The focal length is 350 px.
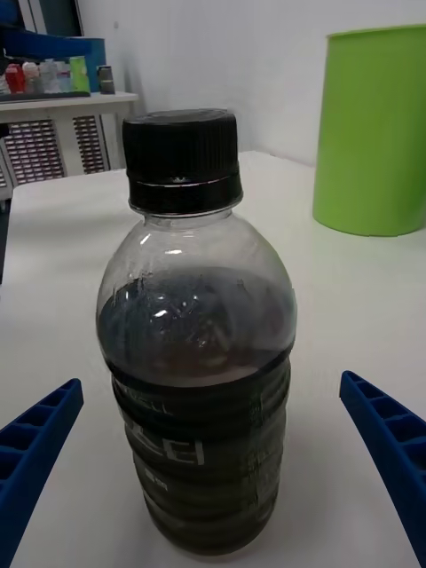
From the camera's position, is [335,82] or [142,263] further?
[335,82]

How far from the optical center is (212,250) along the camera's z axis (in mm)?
97

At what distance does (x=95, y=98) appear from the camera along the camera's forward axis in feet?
4.367

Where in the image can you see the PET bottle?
(197, 444)

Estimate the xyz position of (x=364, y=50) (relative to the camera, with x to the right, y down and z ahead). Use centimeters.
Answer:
(16.1, -24.6, 35.8)

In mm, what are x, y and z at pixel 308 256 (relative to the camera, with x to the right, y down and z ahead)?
(115, -35, 406)

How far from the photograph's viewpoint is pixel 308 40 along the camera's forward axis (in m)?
0.673

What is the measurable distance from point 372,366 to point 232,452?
18.1 centimetres

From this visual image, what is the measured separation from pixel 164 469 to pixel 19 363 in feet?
0.665

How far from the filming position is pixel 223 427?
107mm

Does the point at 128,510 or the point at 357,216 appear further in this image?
the point at 357,216

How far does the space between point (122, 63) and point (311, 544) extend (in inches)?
89.95

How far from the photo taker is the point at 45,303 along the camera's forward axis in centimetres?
34.6

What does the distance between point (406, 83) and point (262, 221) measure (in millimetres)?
227

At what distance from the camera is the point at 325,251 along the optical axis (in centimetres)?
41.6

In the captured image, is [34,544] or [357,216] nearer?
[34,544]

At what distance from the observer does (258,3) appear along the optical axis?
0.775 metres

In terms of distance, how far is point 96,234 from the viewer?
1.608 ft
